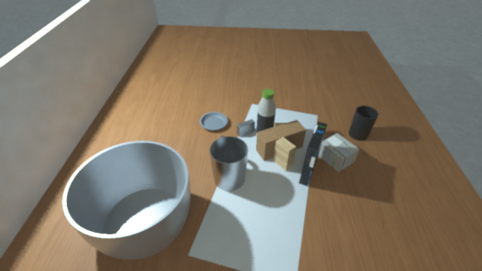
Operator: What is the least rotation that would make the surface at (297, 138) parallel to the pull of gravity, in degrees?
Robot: 0 deg
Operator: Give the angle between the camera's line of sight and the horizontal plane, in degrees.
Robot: 43 deg
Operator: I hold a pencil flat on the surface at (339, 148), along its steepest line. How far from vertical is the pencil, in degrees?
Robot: 90 deg
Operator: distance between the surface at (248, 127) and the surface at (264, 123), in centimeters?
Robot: 6.8 centimetres
